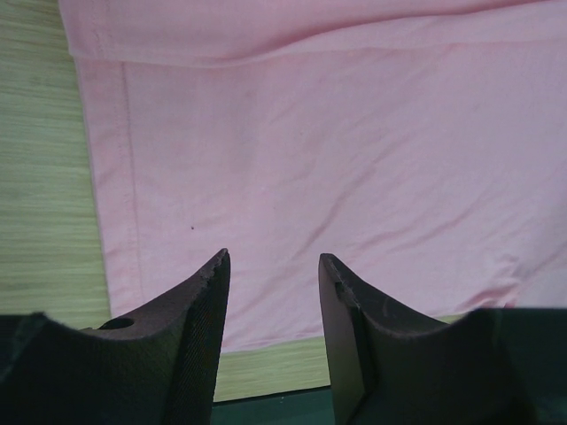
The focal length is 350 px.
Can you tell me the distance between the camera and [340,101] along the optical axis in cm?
23.9

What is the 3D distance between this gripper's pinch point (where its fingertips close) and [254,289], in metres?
0.153

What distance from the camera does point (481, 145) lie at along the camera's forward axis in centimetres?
29.1

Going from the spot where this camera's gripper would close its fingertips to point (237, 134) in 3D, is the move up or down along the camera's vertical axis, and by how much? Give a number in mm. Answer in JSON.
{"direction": "up", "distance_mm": 71}

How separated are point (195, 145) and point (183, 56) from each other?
5.3 centimetres

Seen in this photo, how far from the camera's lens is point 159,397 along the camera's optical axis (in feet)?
0.204

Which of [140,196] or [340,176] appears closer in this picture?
[140,196]

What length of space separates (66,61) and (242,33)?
97 millimetres

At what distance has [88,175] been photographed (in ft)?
0.706

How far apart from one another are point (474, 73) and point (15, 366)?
0.304 metres

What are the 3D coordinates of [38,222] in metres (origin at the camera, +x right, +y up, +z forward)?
(-0.157, -0.005, 0.220)

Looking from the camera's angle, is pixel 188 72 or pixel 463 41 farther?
pixel 463 41

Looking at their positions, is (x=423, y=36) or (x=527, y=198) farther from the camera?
(x=527, y=198)

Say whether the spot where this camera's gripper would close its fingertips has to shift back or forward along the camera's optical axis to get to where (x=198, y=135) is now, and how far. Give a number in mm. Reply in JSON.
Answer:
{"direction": "forward", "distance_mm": 73}

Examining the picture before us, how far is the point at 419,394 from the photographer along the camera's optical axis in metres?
0.052

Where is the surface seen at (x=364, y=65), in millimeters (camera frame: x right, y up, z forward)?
(54, 100, 231)

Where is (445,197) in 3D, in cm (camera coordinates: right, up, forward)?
(14.2, 1.5, 30.6)

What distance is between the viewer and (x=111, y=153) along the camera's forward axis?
0.213m

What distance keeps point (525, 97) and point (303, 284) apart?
24.0cm

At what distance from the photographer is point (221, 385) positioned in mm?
338

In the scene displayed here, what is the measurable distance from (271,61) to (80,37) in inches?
4.15

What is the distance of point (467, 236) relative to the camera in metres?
0.338

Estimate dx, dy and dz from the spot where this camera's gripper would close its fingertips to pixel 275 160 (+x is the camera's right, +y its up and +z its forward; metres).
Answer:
(-0.003, 0.056, 0.096)

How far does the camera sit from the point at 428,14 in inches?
8.97

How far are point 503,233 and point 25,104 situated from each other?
40.8 centimetres

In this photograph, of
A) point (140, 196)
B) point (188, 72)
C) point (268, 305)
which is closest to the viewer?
point (188, 72)

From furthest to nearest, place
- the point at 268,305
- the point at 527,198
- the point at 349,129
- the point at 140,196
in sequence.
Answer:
1. the point at 527,198
2. the point at 268,305
3. the point at 349,129
4. the point at 140,196
